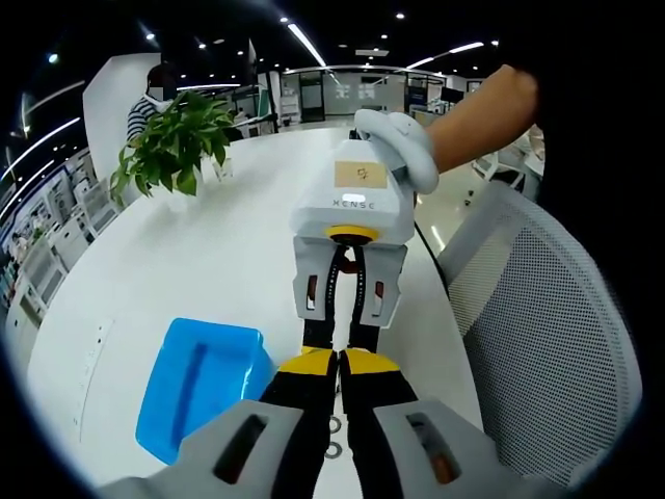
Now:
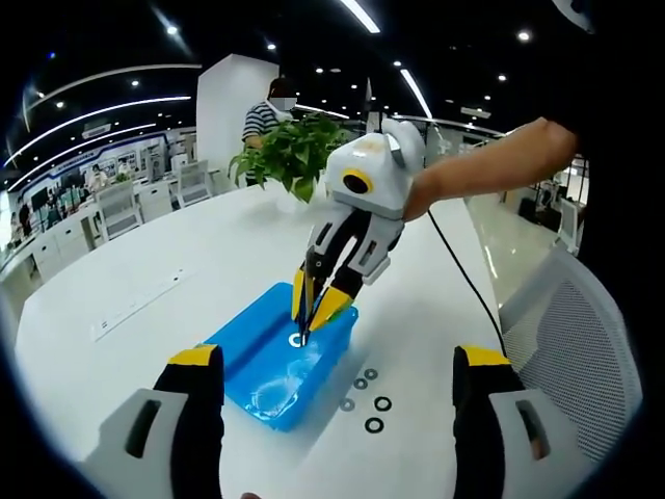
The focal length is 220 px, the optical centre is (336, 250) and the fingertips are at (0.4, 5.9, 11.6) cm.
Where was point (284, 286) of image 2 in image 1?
[182, 322]
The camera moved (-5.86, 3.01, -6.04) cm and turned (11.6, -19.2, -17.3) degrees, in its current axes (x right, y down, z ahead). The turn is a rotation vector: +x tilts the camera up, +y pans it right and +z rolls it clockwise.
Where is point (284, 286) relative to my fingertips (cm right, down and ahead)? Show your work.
In image 1: (182, 322)
Lens distortion: too large to triangulate
Depth ≈ 29.6 cm
Right of the camera ≈ -7.3 cm
Down from the camera ≈ 5.0 cm
From the fingertips = (right, down, depth) - fingertips = (-7.3, 5.0, 29.6) - (0.4, 5.9, 11.6) = (-7.7, -0.9, 18.0) cm
Between the fingers? no
